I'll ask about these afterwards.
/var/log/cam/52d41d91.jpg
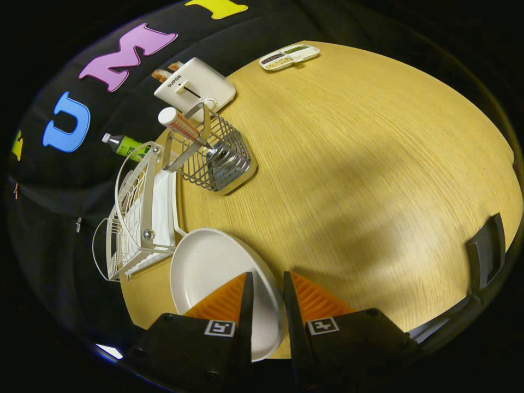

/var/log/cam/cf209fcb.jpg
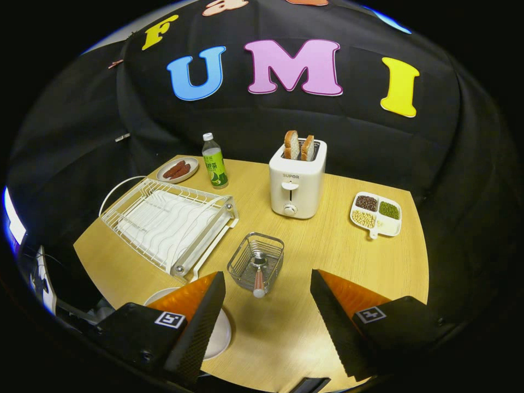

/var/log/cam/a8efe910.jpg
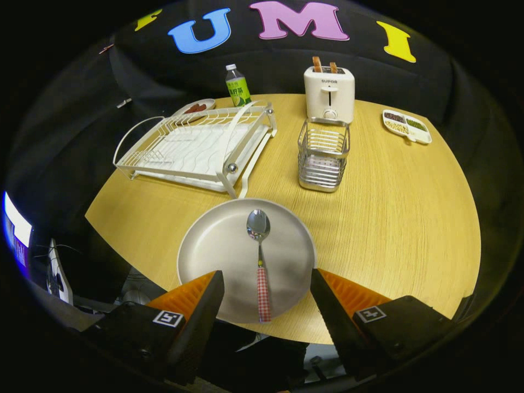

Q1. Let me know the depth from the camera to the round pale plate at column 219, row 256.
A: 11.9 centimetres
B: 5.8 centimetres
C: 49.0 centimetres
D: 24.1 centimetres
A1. D

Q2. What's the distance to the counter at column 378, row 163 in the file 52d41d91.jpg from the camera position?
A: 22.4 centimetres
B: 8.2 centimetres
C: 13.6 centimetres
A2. C

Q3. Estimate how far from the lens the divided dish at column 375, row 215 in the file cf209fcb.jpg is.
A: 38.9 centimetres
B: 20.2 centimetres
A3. A

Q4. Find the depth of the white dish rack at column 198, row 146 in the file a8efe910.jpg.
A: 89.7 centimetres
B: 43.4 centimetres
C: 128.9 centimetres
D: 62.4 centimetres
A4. B

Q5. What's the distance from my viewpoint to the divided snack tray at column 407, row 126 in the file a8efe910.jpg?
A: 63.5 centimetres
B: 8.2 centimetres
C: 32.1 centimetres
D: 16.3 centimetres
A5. C

